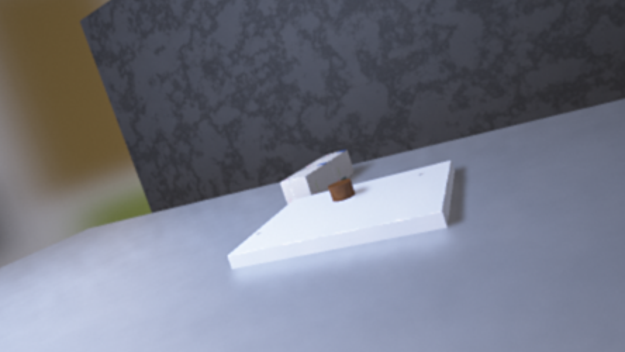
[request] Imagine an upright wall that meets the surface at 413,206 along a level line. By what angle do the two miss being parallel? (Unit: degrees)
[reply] 90
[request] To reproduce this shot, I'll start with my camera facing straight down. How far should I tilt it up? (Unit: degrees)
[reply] 81
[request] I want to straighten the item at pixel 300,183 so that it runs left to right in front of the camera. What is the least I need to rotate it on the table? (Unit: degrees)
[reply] 63
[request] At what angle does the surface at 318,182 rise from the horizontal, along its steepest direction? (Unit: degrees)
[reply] 90
